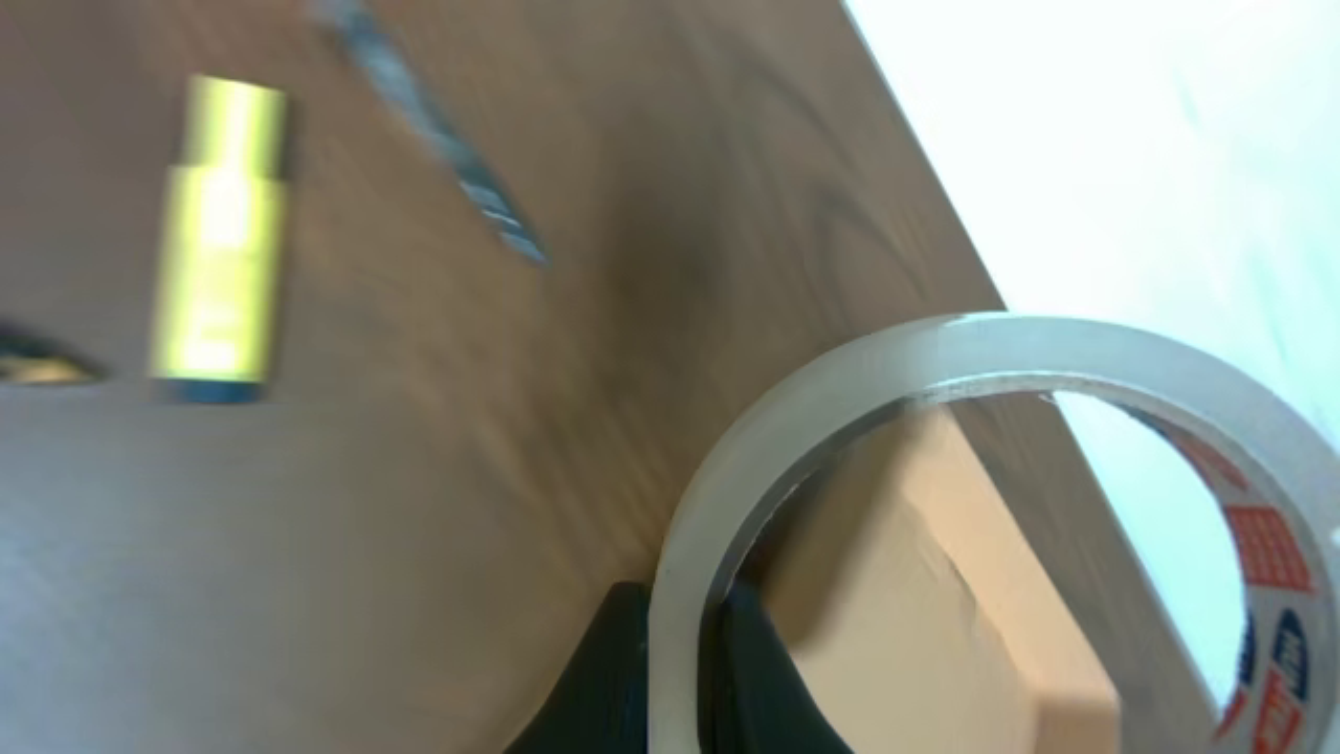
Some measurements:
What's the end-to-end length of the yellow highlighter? 115 millimetres.
